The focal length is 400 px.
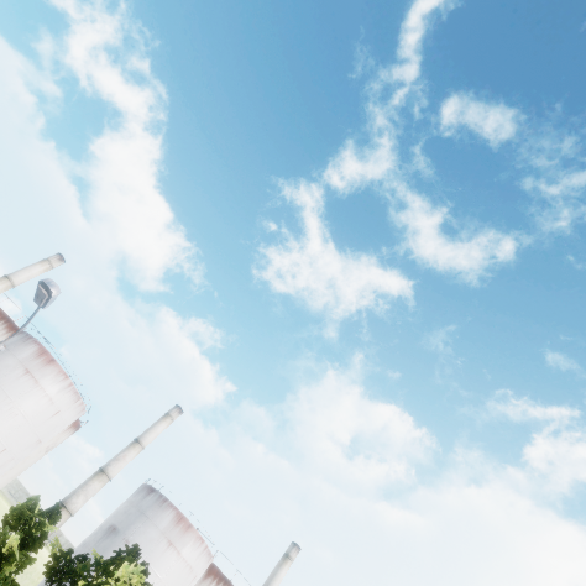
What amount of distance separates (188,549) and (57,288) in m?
46.5

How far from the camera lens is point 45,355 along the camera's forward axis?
148 feet

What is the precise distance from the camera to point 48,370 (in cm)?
4477

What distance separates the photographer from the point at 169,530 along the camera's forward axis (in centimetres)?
4462

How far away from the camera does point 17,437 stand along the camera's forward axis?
42.4 metres

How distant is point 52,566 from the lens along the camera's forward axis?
20.5 metres

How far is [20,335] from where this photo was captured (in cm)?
4683

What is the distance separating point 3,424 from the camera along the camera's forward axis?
4113 cm

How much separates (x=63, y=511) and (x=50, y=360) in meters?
16.3

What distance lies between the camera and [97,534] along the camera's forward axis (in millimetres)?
44708

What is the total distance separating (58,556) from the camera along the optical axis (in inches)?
809

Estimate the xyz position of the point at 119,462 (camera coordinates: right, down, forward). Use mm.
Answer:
(-20534, 20062, 46078)

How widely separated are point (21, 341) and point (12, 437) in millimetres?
10598

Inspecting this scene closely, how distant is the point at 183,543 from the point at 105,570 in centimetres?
2856

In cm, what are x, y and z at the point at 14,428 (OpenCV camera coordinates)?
(-3002, 1459, 4192)

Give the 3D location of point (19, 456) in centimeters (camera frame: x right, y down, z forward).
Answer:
(-3084, 1845, 4381)

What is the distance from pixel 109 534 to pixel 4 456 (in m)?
14.3
